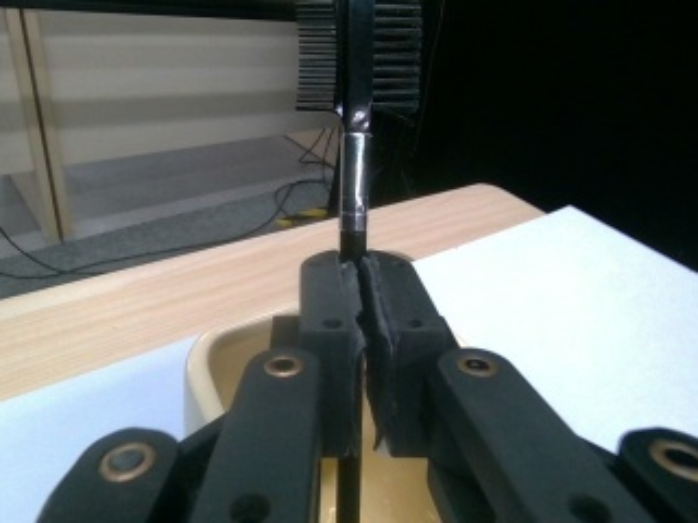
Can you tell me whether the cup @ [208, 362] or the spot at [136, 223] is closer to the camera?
In this photo, of the cup @ [208, 362] and the spot at [136, 223], the one closer to the camera is the cup @ [208, 362].

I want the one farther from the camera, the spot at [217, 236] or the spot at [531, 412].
From the camera's viewpoint, the farther of the spot at [217, 236] and the spot at [531, 412] is the spot at [217, 236].

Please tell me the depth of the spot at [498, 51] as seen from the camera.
The distance between the lens and the spot at [498, 51] is 115.2 cm.

